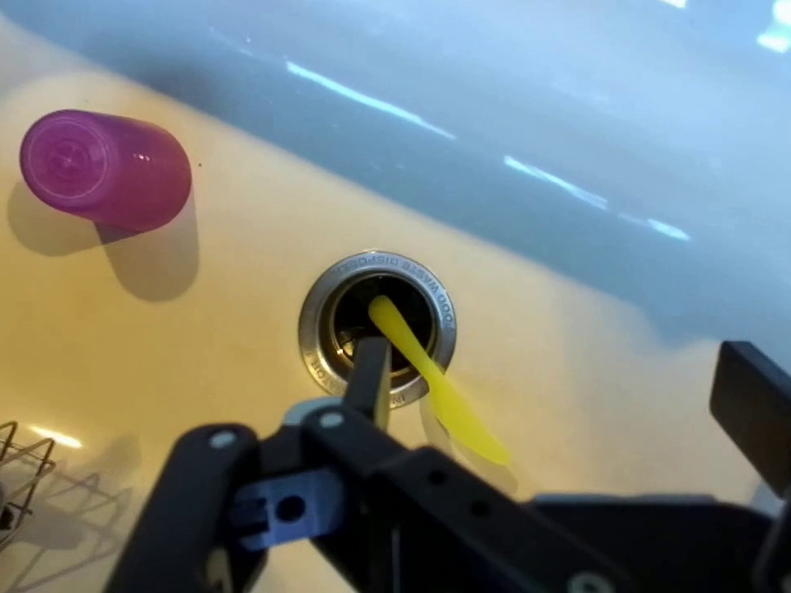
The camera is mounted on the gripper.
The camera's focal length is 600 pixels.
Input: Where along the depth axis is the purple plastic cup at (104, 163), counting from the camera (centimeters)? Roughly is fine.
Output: 33cm
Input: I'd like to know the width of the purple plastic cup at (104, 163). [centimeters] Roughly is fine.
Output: 6cm
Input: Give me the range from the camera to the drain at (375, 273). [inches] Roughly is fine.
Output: 17in
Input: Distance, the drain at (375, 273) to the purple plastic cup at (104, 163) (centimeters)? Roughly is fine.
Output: 18cm
